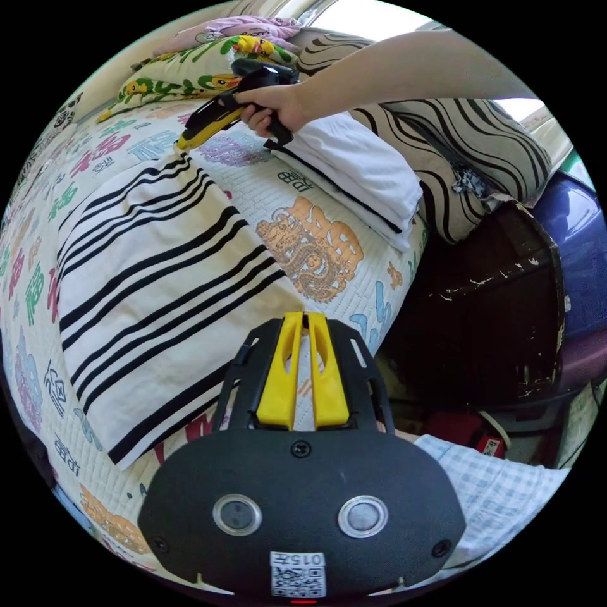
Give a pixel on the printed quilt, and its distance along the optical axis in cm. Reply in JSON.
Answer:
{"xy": [316, 246], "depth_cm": 17.7}

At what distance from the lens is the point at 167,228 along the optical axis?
117 mm

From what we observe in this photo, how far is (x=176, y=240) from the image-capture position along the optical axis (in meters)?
0.119

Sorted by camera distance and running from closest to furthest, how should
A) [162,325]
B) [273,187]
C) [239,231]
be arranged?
[162,325] → [239,231] → [273,187]

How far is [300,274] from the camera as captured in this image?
163 millimetres

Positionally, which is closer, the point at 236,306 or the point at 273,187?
the point at 236,306

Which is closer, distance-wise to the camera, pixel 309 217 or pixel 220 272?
pixel 220 272

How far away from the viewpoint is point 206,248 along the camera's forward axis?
12.9cm

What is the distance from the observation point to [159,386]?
0.094 meters

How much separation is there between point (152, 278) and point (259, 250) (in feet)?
0.299

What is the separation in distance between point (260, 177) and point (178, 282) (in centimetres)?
14.8

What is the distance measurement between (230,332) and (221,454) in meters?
0.094

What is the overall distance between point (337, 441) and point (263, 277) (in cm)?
12.4

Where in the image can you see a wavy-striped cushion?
(455,139)

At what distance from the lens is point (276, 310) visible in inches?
5.56

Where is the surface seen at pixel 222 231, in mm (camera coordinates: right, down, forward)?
(-72, -66, 133)

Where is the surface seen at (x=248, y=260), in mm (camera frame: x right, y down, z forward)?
(-48, -40, 139)

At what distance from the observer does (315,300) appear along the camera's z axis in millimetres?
165

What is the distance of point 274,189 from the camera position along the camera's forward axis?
0.561ft
